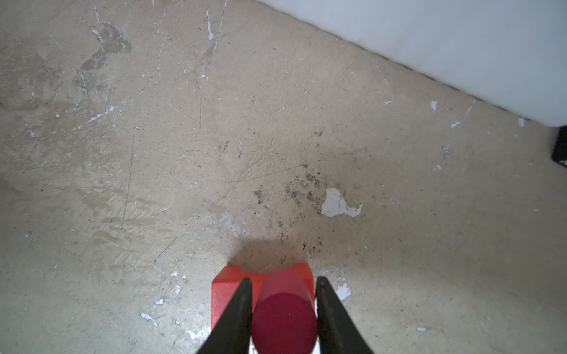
What distance lies between the dark pink cylinder located at x=284, y=319 and the tips of the gripper?
Answer:
20 millimeters from the fingertips.
